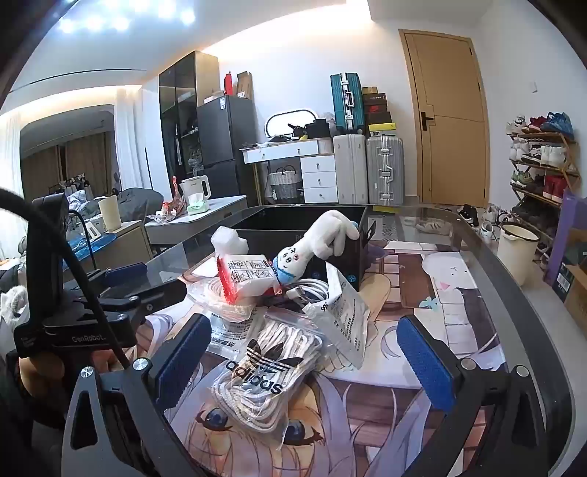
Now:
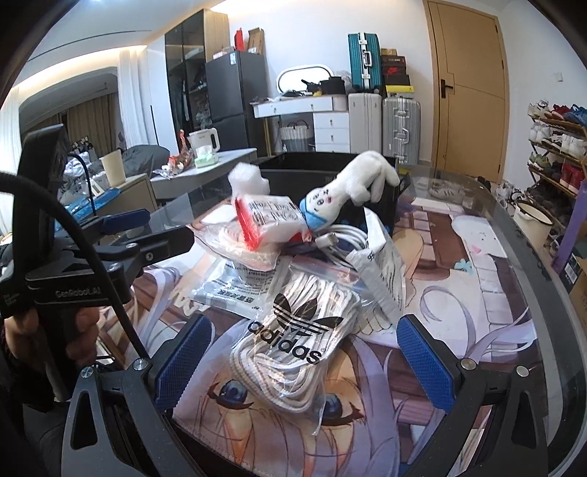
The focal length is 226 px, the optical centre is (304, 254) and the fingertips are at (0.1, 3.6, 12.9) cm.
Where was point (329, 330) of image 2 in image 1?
[291, 368]
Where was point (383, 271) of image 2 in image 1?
[340, 318]
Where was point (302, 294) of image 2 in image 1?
[272, 339]
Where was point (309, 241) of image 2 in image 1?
[280, 294]
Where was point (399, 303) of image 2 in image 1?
[357, 344]
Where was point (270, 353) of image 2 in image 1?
[243, 386]
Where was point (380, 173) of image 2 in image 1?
[340, 230]
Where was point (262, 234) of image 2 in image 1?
[238, 290]
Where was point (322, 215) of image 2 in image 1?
[290, 271]
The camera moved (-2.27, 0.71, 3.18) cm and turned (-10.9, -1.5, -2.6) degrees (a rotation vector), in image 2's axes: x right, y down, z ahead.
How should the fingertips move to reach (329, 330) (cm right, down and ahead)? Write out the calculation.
Same point in image 1: (291, 368)
Lens distortion: too large to triangulate
Depth: about 12.3 cm
Right of the camera: about 1.4 cm
Down from the camera: about 4.3 cm
From the fingertips = (right, down, depth) - fingertips = (1.4, 4.3, 12.3) - (0.1, 3.6, 12.9) = (1.3, 0.7, -0.6) cm
Would closing now pinch that exact spot? yes
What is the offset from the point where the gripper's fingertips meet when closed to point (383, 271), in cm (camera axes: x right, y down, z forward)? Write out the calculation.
Same point in image 1: (340, 318)
Lens distortion: small
Corrected for the turn = (340, 318) rotated by (10.9, 1.5, 2.6) degrees = (343, 275)
Disparity in x = 343 - 383 = -40 px
Pixels from centre = 343 - 304 = 39 px
Depth = (focal length * move right - pixels from centre * move ahead) / disparity = (226 * (-2.27) - 39 * 3.18) / (-40) = (-513.02 - 124.02) / (-40) = -637.04 / (-40) = 15.9 cm
Right of the camera: about 5.8 cm
Down from the camera: about 1.2 cm
From the fingertips = (right, down, depth) - fingertips = (5.8, 1.2, 15.9) - (0.1, 3.6, 12.9) = (5.7, -2.4, 3.0) cm
Would closing now pinch that exact spot? no
